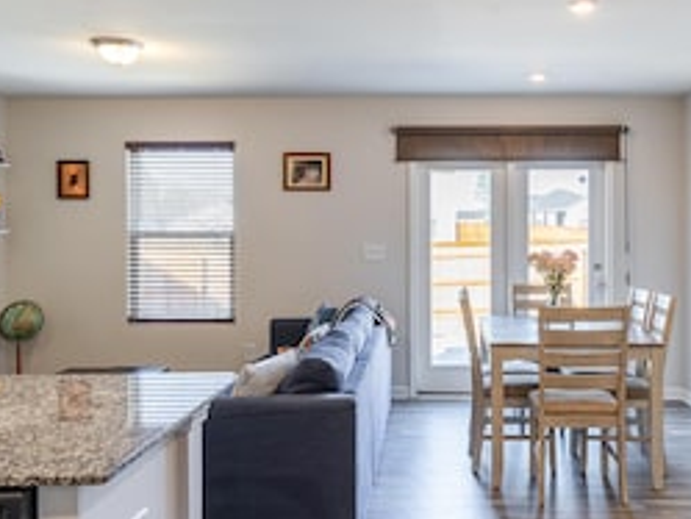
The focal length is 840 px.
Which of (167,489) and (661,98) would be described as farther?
(661,98)

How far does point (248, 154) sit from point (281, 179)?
33 centimetres

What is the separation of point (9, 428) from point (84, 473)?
0.48m

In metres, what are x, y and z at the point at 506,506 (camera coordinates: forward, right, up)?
(4.06, 0.79, -1.19)

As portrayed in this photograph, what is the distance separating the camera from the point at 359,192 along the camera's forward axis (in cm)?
654

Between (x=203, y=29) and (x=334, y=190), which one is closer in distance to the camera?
(x=203, y=29)

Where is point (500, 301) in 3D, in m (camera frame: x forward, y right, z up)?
(6.58, 1.24, -0.32)

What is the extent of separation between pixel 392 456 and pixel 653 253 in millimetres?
2779

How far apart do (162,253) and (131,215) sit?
39cm

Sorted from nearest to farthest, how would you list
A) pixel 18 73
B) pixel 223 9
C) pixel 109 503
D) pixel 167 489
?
pixel 109 503
pixel 167 489
pixel 223 9
pixel 18 73

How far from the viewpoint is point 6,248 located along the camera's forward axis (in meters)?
6.85

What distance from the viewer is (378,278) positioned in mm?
6565

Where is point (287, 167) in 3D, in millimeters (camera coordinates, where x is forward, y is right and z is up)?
(6591, -432, 719)

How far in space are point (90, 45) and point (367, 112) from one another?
2.31 metres

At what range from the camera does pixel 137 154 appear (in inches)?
266

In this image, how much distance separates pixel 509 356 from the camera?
430 centimetres

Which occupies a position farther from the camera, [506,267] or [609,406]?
[506,267]

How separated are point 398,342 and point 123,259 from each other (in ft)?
7.38

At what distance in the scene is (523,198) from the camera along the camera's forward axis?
21.3 feet

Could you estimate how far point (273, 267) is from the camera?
261 inches

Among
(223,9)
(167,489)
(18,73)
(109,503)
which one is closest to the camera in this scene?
(109,503)

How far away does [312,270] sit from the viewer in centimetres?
661

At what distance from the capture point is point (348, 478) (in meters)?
3.37
